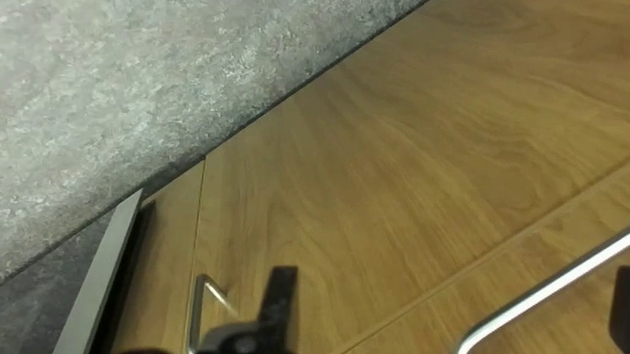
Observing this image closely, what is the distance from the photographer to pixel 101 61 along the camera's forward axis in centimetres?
91.1

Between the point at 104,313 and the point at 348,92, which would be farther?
the point at 348,92

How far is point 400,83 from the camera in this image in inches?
24.14

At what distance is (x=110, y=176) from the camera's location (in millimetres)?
968

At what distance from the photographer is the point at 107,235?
71.2 centimetres

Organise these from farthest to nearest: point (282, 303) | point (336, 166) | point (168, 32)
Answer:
point (168, 32) > point (336, 166) > point (282, 303)

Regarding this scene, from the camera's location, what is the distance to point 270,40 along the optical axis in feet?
3.057

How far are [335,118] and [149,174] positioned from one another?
45.1 centimetres

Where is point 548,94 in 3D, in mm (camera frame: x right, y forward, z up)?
(166, 415, 59)

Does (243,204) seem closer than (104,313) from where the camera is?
No

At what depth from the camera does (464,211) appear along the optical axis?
0.357 meters

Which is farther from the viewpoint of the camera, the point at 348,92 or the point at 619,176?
the point at 348,92

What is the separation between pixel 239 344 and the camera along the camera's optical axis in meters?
0.114

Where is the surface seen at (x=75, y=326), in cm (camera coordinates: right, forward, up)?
(-21.3, 52.0, -13.4)

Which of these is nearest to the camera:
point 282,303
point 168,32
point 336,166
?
point 282,303

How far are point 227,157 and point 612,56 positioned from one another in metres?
0.494

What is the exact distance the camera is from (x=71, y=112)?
0.928 m

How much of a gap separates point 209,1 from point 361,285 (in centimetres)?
66.5

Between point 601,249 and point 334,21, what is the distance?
763 millimetres

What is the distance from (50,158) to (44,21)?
8.21 inches

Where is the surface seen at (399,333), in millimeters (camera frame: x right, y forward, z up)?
(44, 300, -82)

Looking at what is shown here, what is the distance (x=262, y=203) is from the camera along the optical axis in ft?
1.856

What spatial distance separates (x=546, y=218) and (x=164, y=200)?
579 millimetres
